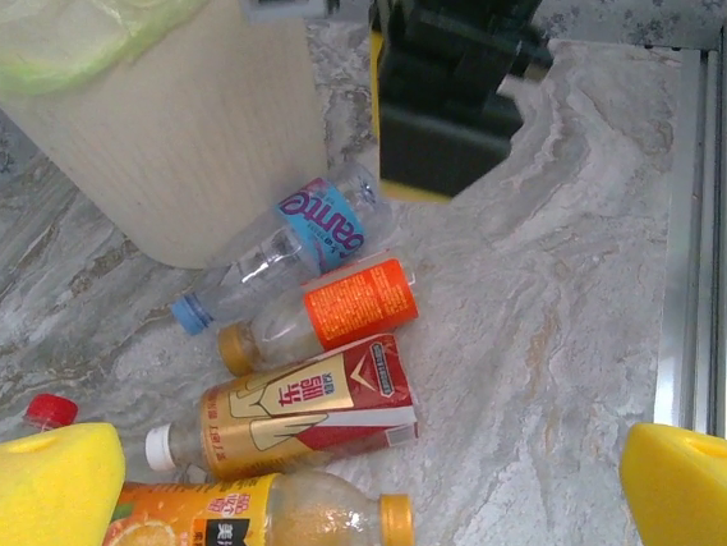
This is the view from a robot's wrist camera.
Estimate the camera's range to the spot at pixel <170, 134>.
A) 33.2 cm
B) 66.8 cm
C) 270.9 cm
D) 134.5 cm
A)
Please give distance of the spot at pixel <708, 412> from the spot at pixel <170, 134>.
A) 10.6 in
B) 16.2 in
B)
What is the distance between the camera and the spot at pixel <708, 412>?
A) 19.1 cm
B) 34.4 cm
B)
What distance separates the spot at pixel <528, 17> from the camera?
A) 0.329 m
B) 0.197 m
B)
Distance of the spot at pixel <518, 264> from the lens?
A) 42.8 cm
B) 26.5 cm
A)
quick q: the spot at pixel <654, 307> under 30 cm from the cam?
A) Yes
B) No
B)
